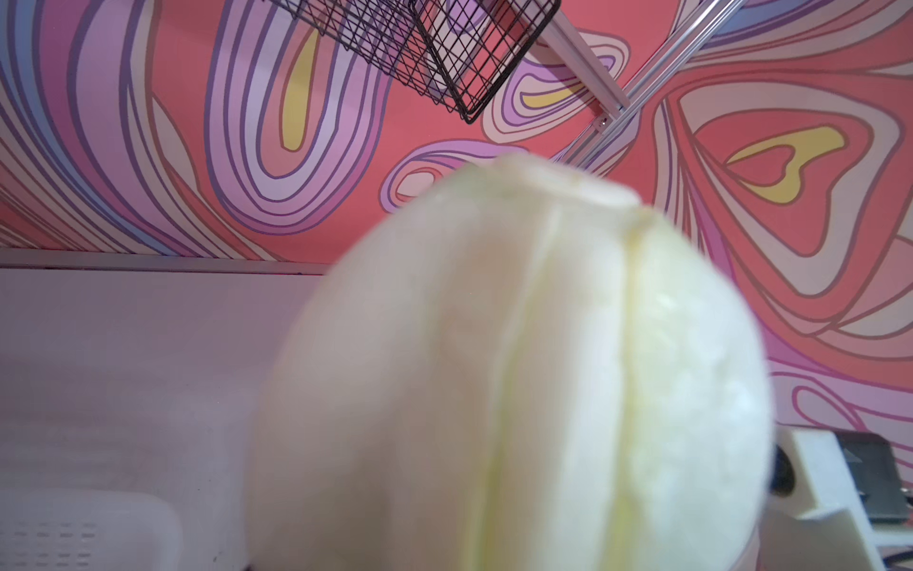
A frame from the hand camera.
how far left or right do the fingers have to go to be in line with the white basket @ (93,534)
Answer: 23.5 centimetres to the left.
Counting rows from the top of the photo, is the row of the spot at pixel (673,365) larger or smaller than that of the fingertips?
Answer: Smaller.
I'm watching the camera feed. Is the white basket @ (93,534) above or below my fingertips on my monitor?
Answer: Below.
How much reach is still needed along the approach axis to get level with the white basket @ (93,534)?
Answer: About 5.7 centimetres.
